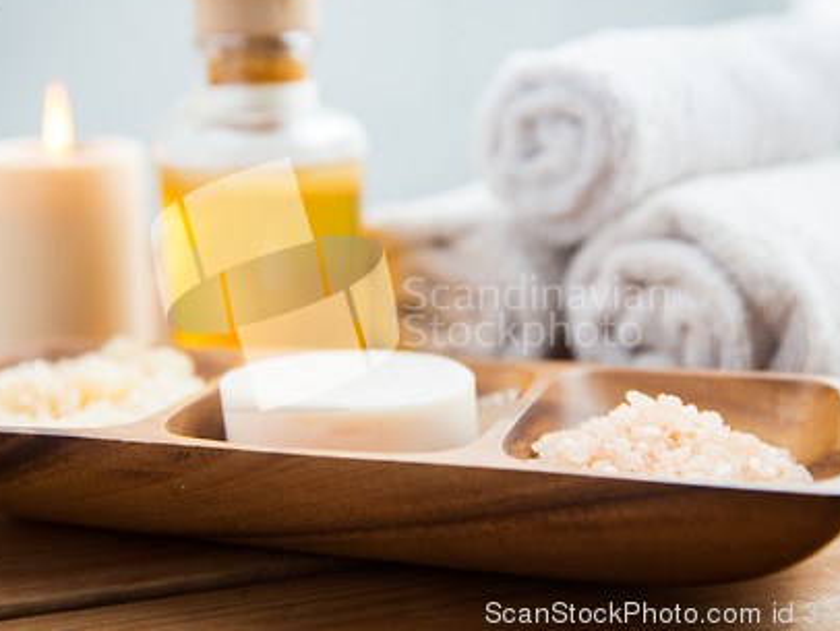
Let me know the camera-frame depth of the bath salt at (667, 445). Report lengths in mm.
388 millimetres
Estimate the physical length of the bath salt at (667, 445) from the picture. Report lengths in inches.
2.9 inches
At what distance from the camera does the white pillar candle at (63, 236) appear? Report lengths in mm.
547 millimetres
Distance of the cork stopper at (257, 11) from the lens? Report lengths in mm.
503 millimetres
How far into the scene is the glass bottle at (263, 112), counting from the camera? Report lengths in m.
0.528 metres
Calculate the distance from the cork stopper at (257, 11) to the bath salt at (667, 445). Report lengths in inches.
8.6 inches
